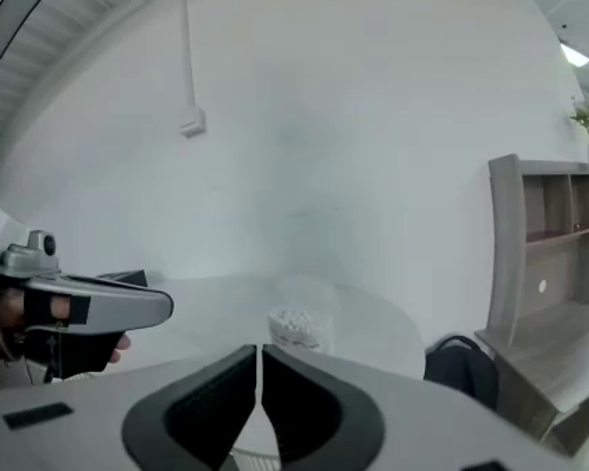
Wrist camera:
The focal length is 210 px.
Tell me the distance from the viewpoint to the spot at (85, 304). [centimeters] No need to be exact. 9 cm.
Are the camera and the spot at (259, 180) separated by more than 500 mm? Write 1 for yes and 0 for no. 1
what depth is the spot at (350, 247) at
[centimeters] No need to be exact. 66 cm.
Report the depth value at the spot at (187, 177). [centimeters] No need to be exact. 68 cm.
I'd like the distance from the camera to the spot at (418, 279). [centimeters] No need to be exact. 65 cm.
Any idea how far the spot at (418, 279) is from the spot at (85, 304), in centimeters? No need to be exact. 78 cm.
